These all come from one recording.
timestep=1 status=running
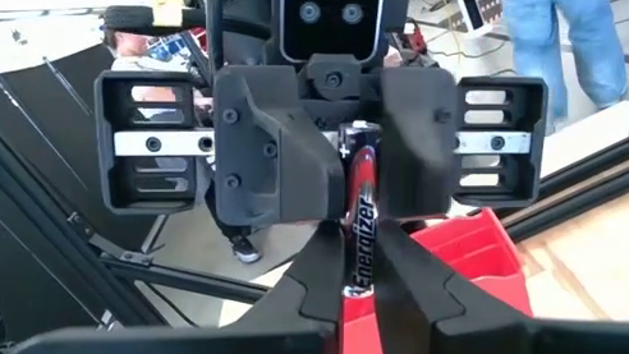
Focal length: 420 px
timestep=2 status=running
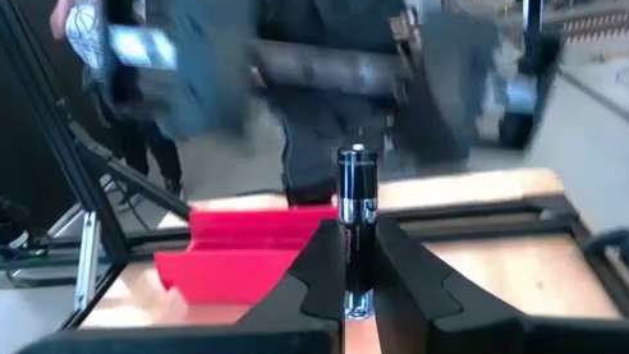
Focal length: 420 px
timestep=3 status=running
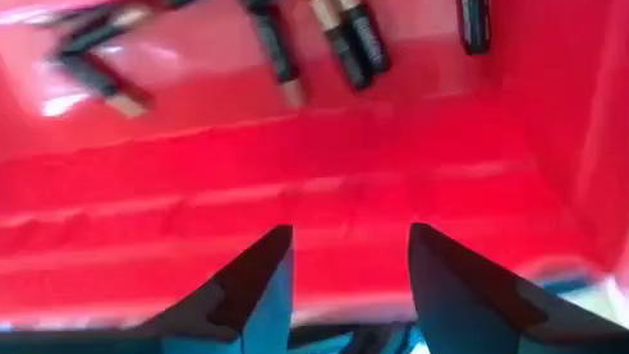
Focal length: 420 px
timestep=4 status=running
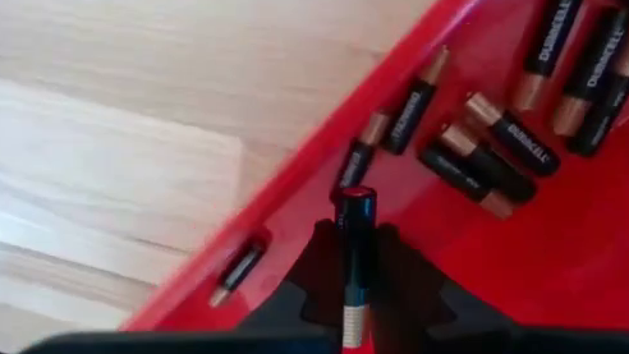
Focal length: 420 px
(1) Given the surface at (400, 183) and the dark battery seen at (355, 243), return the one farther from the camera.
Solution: surface at (400, 183)
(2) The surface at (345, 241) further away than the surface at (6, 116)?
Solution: no
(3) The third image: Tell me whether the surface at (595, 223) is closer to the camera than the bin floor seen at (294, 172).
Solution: yes
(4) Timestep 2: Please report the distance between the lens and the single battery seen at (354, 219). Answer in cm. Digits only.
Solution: 10.3
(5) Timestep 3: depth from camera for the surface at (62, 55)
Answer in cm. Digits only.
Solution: 17.9
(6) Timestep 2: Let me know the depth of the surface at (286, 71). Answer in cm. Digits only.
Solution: 16.8
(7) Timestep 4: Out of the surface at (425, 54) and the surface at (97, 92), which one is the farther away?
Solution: surface at (97, 92)
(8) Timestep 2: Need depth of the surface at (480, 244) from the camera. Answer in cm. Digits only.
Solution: 60.1
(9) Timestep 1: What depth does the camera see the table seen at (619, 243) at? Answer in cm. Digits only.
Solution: 44.2
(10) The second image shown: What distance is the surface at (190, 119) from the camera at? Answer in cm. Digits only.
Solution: 16.3
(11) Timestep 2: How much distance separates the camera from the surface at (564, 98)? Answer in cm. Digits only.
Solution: 302.7
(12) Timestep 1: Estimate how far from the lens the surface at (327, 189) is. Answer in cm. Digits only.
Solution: 9.5
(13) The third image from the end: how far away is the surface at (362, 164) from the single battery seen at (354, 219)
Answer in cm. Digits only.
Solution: 1.4
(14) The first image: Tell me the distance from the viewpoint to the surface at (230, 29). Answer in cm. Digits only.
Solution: 22.8
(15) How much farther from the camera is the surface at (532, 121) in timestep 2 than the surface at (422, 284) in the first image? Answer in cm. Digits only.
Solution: 11.4
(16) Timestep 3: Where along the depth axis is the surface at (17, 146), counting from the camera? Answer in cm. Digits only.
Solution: 21.4
